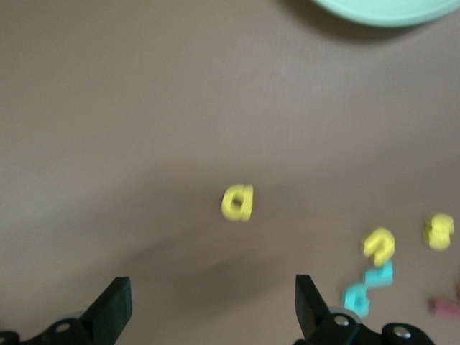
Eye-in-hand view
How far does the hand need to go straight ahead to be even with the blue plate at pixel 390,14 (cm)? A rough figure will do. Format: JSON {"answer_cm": 6}
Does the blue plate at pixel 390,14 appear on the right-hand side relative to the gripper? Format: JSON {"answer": true}
